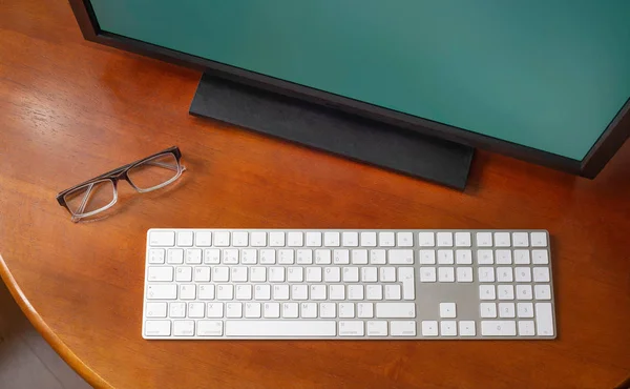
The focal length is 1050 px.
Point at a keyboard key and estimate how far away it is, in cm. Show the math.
Position in the image: (280, 328)
Endpoints: (226, 328), (335, 328)
Span in pixels = 335 − 226 = 109 px
Real span ≈ 11.0 cm
Depth = focal length × real span ÷ span in pixels = 1050 × 11.0 ÷ 109 = 106.0 cm
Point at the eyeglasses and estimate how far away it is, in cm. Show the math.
Position in the image: (129, 172)
Endpoints: (61, 205), (181, 158)
Span in pixels = √((181 − 61)² + (205 − 158)²) = 129 px
Real span ≈ 13.6 cm
Depth = focal length × real span ÷ span in pixels = 1050 × 13.6 ÷ 129 = 110.7 cm
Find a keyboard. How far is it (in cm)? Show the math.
Position in the image: (350, 285)
Endpoints: (145, 285), (551, 285)
Span in pixels = 551 − 145 = 406 px
Real span ≈ 41.6 cm
Depth = focal length × real span ÷ span in pixels = 1050 × 41.6 ÷ 406 = 107.6 cm
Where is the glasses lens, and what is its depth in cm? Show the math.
Position in the image: (90, 198)
Endpoints: (67, 205), (113, 189)
Span in pixels = √((113 − 67)² + (205 − 189)²) = 49 px
Real span ≈ 5.1 cm
Depth = focal length × real span ÷ span in pixels = 1050 × 5.1 ÷ 49 = 109.3 cm
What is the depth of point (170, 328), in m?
1.057
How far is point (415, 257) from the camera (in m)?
1.087
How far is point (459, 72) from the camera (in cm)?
99.3
